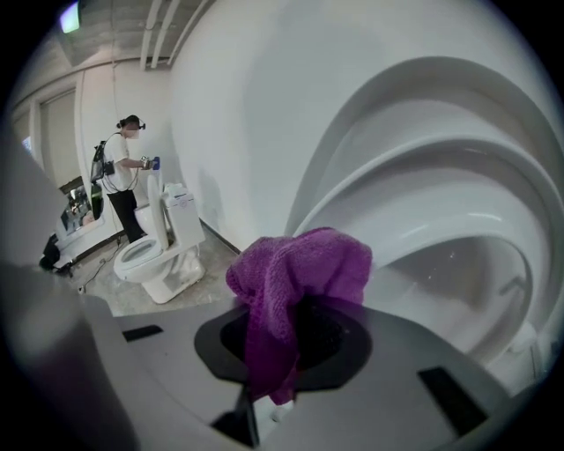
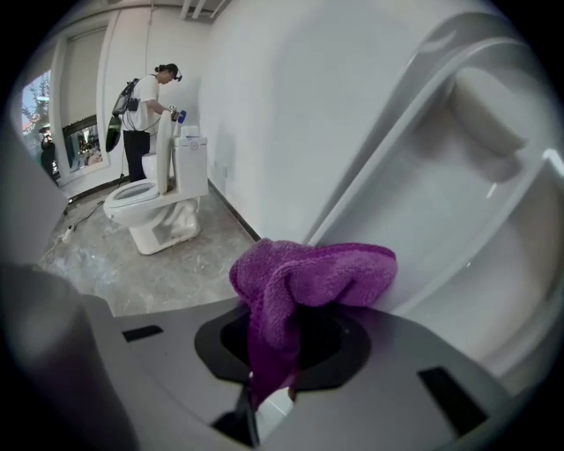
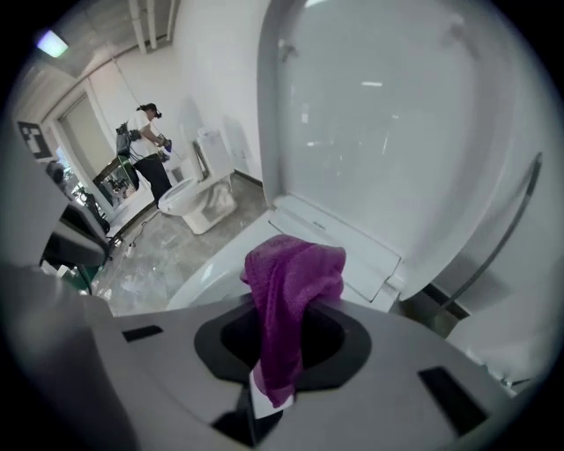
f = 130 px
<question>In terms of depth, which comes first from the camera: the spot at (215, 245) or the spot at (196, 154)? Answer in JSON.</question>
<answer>{"answer": "spot at (196, 154)"}</answer>
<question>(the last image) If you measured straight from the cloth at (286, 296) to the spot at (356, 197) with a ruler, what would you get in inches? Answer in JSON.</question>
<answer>{"answer_in": 8.8}</answer>
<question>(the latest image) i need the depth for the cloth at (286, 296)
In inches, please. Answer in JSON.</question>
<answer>{"answer_in": 3.4}</answer>
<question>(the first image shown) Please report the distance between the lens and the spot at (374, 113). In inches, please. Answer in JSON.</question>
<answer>{"answer_in": 3.7}</answer>
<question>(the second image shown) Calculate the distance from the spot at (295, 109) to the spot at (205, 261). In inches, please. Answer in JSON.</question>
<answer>{"answer_in": 39.5}</answer>
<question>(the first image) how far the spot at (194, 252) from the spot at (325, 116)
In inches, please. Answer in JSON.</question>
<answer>{"answer_in": 49.1}</answer>
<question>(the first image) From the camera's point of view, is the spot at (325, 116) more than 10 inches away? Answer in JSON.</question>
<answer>{"answer": true}</answer>
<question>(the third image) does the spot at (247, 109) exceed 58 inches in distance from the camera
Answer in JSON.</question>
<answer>{"answer": false}</answer>
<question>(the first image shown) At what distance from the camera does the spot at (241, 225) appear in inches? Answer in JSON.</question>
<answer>{"answer_in": 39.5}</answer>
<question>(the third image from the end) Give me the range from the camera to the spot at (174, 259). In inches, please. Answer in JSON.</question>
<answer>{"answer_in": 32.4}</answer>
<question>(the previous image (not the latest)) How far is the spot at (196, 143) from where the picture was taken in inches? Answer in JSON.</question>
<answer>{"answer_in": 22.3}</answer>
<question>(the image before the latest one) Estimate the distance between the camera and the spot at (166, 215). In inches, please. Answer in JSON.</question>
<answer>{"answer_in": 29.0}</answer>
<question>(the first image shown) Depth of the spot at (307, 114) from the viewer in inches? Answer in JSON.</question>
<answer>{"answer_in": 15.6}</answer>
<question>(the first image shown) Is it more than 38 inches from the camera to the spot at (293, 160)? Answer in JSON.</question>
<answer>{"answer": false}</answer>
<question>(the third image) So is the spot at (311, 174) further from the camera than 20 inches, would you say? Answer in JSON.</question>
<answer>{"answer": false}</answer>
